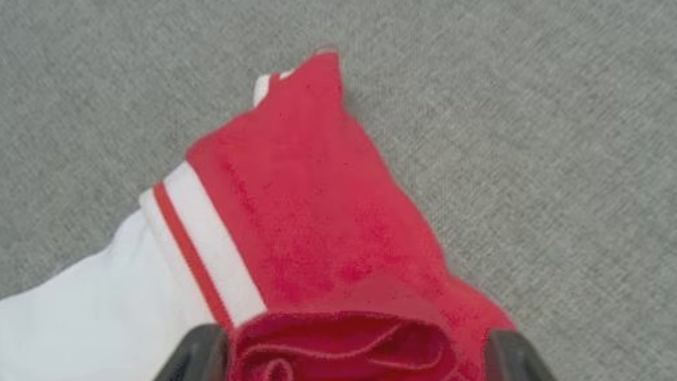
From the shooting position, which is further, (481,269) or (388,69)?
(388,69)

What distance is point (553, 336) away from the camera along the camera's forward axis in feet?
0.50

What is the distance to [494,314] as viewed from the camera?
0.490 ft

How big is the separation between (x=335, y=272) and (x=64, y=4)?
6.45 inches

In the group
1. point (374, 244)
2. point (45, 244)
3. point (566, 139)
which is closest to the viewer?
point (374, 244)

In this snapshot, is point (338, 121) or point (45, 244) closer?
point (338, 121)

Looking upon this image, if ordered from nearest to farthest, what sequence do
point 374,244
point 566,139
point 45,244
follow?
point 374,244 → point 566,139 → point 45,244

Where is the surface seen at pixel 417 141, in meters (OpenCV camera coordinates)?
(0.022, -0.013, 0.185)

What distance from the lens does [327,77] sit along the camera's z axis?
0.585 ft

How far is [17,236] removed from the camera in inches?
8.00

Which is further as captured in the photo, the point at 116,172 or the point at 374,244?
the point at 116,172

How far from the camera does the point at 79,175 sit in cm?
20.8

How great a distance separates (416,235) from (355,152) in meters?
0.03

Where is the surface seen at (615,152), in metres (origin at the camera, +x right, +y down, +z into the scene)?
(0.072, -0.010, 0.172)

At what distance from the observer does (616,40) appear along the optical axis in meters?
0.19

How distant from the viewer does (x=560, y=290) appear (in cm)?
15.6

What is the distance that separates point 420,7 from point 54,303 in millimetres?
137

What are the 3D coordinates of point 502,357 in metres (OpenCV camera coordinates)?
(0.025, 0.025, 0.096)

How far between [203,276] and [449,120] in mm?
81

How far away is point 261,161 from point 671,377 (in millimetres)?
109

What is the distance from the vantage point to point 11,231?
0.20 meters

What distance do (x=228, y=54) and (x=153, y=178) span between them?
4.8 cm

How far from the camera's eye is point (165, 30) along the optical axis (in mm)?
228
